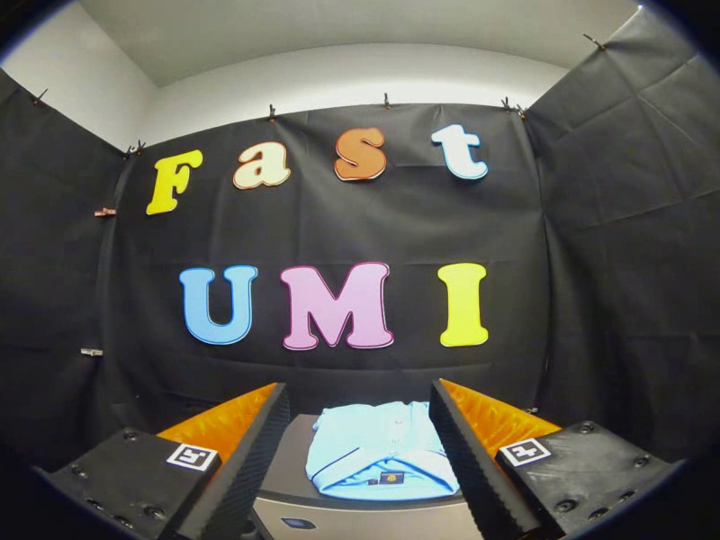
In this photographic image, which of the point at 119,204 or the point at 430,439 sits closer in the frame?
the point at 430,439

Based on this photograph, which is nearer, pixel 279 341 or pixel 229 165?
pixel 279 341

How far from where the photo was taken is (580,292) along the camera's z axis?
29.61 inches

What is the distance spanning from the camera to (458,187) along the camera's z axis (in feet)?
3.180

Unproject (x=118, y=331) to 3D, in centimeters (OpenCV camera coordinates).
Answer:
(-101.4, 30.8, 90.5)

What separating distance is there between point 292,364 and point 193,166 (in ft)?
3.282

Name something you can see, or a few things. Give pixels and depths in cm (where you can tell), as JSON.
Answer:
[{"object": "washing machine", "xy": [361, 533]}, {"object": "folded shirt", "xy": [382, 463], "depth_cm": 31.5}]

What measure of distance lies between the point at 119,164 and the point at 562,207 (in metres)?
2.012

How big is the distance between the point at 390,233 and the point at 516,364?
2.182 feet

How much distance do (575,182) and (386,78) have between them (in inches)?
47.83

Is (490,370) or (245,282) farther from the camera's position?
(245,282)

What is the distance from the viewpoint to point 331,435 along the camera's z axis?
408mm

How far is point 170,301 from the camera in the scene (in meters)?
0.935

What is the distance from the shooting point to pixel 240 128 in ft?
3.556

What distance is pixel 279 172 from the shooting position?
1023mm

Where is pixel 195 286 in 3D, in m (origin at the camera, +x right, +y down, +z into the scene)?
(-0.589, 0.072, 0.943)

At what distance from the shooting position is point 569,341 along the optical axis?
761mm

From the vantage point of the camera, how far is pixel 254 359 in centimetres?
89.5
